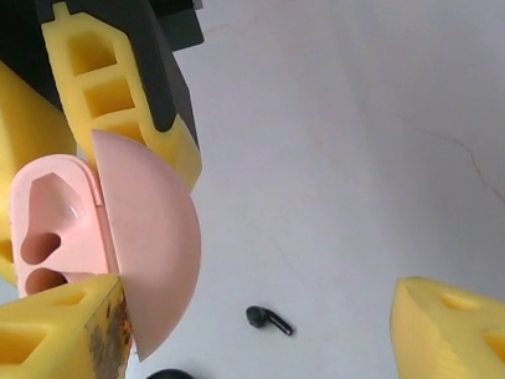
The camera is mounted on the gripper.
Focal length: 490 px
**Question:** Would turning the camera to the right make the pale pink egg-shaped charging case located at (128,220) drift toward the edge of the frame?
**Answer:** yes

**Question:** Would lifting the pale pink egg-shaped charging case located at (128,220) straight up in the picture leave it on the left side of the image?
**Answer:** yes

